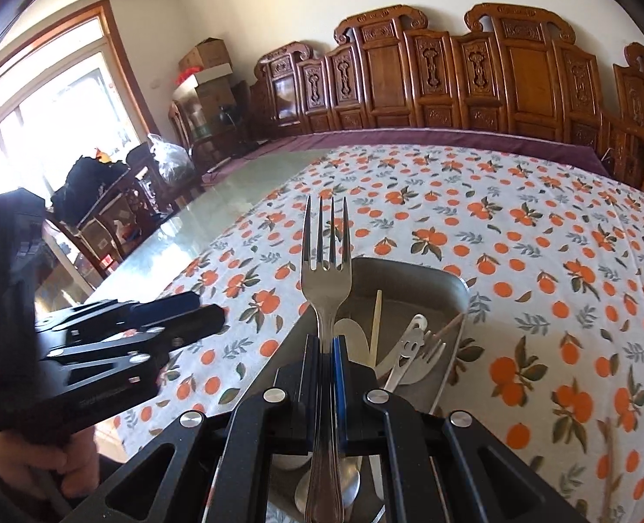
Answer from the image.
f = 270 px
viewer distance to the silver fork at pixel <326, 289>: 6 in
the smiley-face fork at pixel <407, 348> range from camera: 8 in
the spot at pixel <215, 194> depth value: 29 in
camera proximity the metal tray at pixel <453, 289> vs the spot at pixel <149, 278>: The metal tray at pixel <453, 289>
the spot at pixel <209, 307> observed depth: 6 in
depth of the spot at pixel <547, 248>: 10 in
